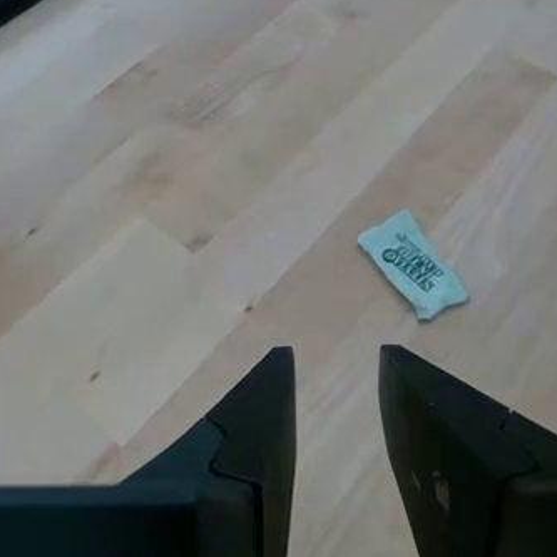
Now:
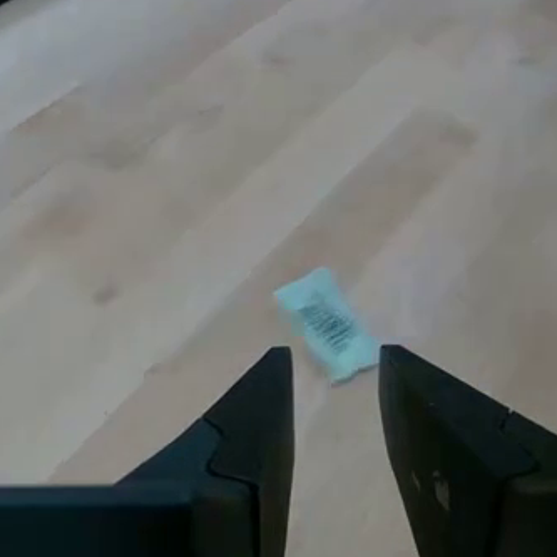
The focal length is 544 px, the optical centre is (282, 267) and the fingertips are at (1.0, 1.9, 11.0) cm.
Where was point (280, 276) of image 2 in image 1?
[363, 221]
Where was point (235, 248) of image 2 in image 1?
[317, 196]
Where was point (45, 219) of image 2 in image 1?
[134, 177]
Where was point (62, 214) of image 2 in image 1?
[149, 172]
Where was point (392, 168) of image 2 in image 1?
[468, 114]
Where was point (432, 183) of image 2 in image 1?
[511, 127]
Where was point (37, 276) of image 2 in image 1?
[131, 230]
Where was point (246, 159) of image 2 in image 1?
[322, 112]
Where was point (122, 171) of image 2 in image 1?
[203, 129]
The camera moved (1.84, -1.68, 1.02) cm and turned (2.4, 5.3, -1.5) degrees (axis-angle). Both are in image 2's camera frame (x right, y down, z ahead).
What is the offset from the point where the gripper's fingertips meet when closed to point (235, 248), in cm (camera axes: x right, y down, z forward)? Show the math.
In image 1: (317, 196)
Lens distortion: small
Without the rotation = (317, 196) rotated by (-2.4, -5.3, 1.5) degrees = (268, 219)
Disparity in x = 268 - 235 = 33 px
Pixels from centre = 268 - 282 = -14 px
Depth = (focal length × move right - pixels from centre × move ahead) / disparity = (544 × 1.84 - (-14) × 1.02) / 33 = (1000.96 - (-14.28)) / 33 = 1015.24 / 33 = 30.8 cm
Right of the camera = (x - centre x) × depth / focal length = (235 - 282) × 30.8 / 544 = -2.7 cm
Down from the camera = (y - centre y) × depth / focal length = (248 - 267) × 30.8 / 544 = -1.1 cm
Offset = (right, down, depth) - fingertips = (-2.7, -1.1, 30.8) - (1.0, 1.9, 11.0) = (-3.7, -3.0, 19.8) cm
If I closed now, would that point be between the fingertips? no
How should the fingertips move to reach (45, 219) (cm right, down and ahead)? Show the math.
In image 1: (134, 177)
Lens distortion: small
Without the rotation = (134, 177) rotated by (-2.4, -5.3, 1.5) degrees = (82, 193)
Disparity in x = 82 - 45 = 37 px
Pixels from centre = 82 - 282 = -200 px
Depth = (focal length × move right - pixels from centre × move ahead) / disparity = (544 × 1.84 - (-200) × 1.02) / 37 = (1000.96 - (-204)) / 37 = 1204.96 / 37 = 32.6 cm
Right of the camera = (x - centre x) × depth / focal length = (45 - 282) × 32.6 / 544 = -14.2 cm
Down from the camera = (y - centre y) × depth / focal length = (219 - 267) × 32.6 / 544 = -2.9 cm
Offset = (right, down, depth) - fingertips = (-14.2, -2.9, 32.6) - (1.0, 1.9, 11.0) = (-15.2, -4.8, 21.6) cm
If I closed now, would that point be between the fingertips? no
